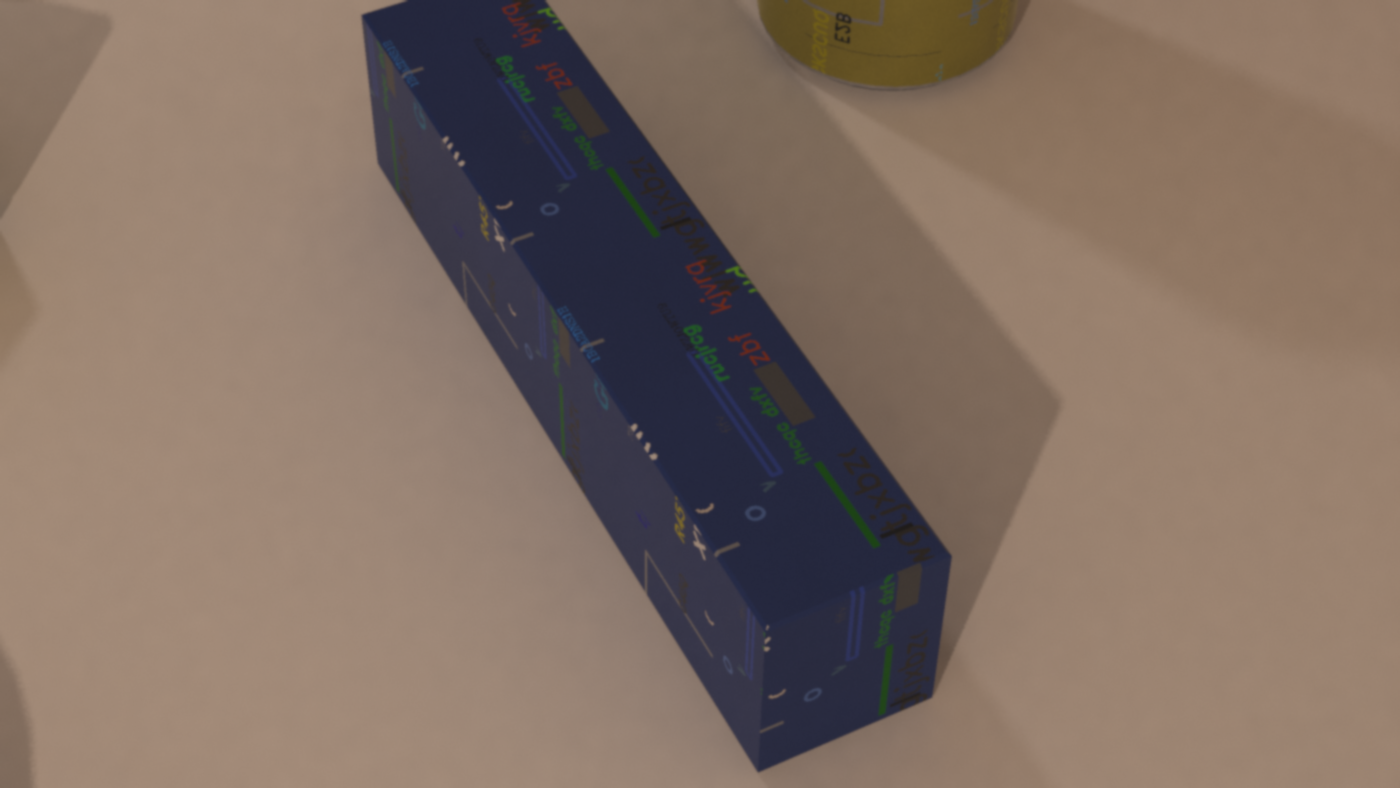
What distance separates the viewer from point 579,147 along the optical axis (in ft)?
1.813

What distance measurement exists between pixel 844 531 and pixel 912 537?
1.3 centimetres

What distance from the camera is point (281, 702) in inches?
20.20

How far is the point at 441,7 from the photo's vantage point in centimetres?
58.3

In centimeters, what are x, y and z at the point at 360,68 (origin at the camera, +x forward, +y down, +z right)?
(64.1, -8.2, -8.5)

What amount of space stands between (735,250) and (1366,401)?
5.81 inches

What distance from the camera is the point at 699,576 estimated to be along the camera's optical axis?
19.41 inches

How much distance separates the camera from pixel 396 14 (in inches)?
22.89

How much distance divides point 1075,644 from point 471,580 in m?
0.126

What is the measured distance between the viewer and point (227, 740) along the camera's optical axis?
1.663 feet

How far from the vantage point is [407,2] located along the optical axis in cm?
58.4

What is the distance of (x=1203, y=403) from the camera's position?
570 mm

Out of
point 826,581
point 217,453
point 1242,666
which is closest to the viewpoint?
point 826,581

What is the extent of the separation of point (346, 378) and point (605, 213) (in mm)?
76

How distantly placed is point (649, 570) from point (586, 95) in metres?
0.111

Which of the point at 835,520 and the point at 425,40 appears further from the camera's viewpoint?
the point at 425,40

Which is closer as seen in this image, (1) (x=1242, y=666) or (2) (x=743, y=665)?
(2) (x=743, y=665)

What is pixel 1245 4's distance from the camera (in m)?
0.662

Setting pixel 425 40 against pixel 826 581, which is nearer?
pixel 826 581

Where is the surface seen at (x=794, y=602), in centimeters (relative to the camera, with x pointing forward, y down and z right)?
(47.2, 3.8, 1.7)

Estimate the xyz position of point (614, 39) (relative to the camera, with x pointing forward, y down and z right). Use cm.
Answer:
(65.0, -9.0, -2.2)

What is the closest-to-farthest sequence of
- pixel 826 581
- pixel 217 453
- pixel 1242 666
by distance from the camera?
pixel 826 581
pixel 1242 666
pixel 217 453

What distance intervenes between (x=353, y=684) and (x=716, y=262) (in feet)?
0.373
